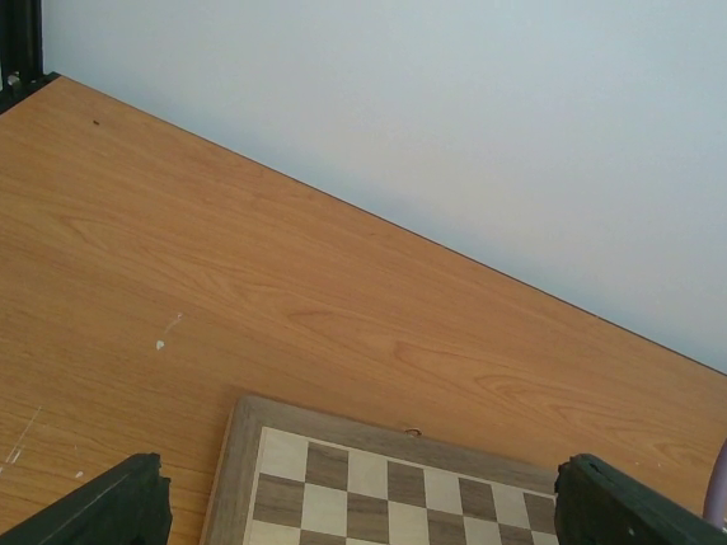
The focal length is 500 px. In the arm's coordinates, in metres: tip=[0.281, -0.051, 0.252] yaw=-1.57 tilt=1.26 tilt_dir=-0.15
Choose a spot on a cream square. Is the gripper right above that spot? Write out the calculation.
Cream square: at (272, 543)
Going straight down, the gripper lands: below the picture
Error right in the picture ≈ 0.043 m
Error up in the picture ≈ 0.067 m
Picture right, in the arm's axes = (cos(yaw), sin(yaw)) = (cos(-1.57), sin(-1.57)) = (0.001, -1.000)
Picture up, in the arm's axes = (-sin(yaw), cos(yaw)) = (1.000, 0.001)
Move = error right × picture right + error up × picture up = 0.043 × (0.001, -1.000) + 0.067 × (1.000, 0.001) = (0.067, -0.043) m
Goal = tip + move = (0.281, -0.051) + (0.067, -0.043) = (0.348, -0.094) m
Length of the move = √(0.067² + (-0.043)²) = 0.080 m
Lined up (within 0.02 m)? 0.080 ≥ 0.02, so no
